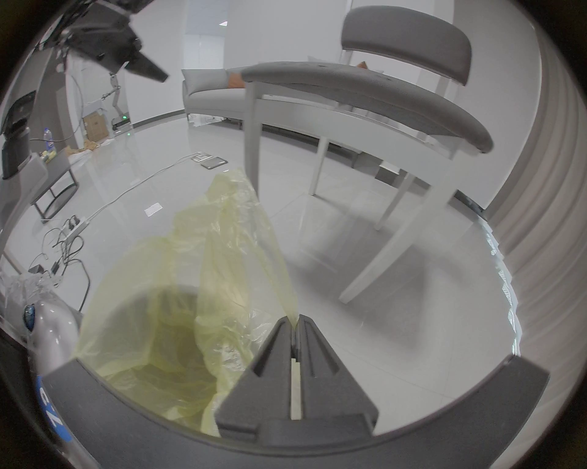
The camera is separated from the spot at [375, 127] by 0.157 m.
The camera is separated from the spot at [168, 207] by 0.557 m.
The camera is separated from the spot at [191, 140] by 1.138 m.
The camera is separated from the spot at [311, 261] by 0.478 m.
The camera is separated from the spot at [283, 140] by 1.282 m.
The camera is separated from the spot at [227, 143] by 1.091 m.
